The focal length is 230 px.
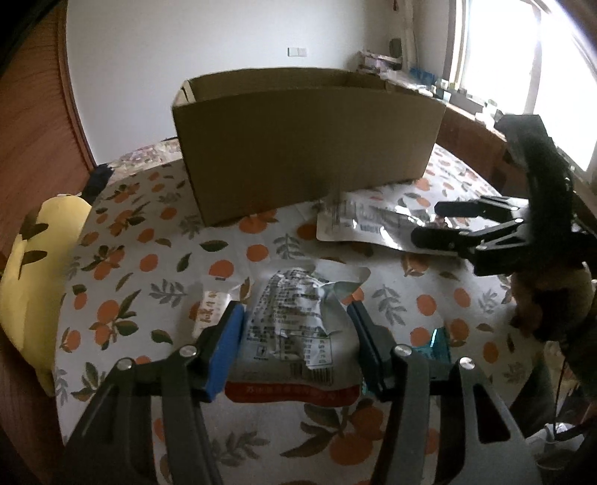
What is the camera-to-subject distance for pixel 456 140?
1088 millimetres

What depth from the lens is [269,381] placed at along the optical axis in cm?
8.6

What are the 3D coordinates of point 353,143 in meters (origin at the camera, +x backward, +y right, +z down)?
(-0.208, 0.058, -0.104)

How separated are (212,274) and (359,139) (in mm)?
188

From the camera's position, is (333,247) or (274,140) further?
(333,247)

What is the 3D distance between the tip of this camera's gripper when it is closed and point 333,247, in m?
0.088

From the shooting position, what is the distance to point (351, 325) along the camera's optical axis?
99mm

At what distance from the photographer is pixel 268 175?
0.657 feet

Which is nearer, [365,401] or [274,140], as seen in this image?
[365,401]

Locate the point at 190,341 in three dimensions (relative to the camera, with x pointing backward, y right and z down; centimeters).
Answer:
(-14.1, -7.5, 6.7)

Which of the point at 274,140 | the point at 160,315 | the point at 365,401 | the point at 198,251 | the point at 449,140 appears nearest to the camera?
the point at 365,401

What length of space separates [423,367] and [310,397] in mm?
50

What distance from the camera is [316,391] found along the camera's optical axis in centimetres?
8.5

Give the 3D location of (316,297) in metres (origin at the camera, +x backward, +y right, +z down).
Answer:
(-0.109, 0.010, 0.024)

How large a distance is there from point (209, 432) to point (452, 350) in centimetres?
18.4

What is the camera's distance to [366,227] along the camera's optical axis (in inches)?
7.90

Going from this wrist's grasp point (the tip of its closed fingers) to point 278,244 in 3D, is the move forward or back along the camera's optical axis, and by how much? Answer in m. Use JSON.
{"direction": "forward", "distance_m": 0.074}

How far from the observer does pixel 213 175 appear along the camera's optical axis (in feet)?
0.581

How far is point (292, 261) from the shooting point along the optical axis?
192 millimetres

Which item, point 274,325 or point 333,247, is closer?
point 274,325

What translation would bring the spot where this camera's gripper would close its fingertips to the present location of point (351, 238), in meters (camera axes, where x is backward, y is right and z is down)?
(-0.062, 0.047, -0.043)

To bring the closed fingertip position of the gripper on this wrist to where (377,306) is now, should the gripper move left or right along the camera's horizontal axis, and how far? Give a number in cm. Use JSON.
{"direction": "right", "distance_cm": 6.3}

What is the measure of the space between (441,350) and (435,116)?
10.31 inches

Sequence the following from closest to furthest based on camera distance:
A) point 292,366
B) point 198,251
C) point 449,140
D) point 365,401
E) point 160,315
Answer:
1. point 292,366
2. point 365,401
3. point 160,315
4. point 198,251
5. point 449,140

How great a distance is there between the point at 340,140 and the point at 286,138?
56 mm

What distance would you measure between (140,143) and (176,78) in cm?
63.7

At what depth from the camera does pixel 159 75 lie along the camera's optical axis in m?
1.153
